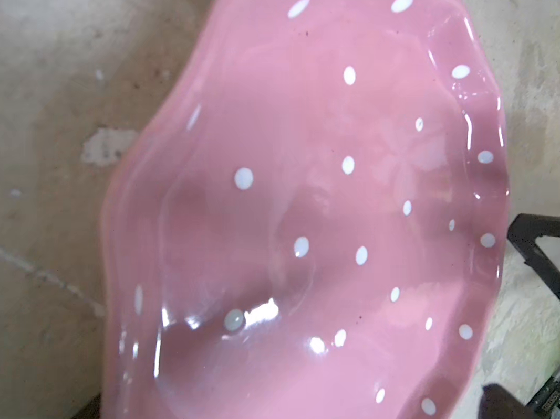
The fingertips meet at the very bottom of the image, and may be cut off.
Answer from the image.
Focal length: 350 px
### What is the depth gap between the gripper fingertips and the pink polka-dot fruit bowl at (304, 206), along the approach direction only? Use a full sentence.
In the gripper's forward direction, the gap from the tips to the pink polka-dot fruit bowl at (304, 206) measures 44 millimetres.

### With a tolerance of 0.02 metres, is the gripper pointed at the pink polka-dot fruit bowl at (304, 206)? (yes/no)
no

